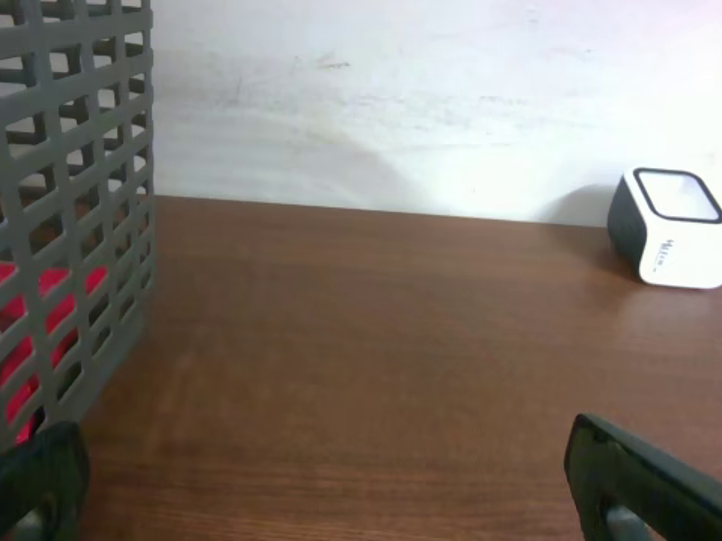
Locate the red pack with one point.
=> <54, 316>
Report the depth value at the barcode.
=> No barcode in this image.
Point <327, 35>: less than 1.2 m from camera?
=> Yes.
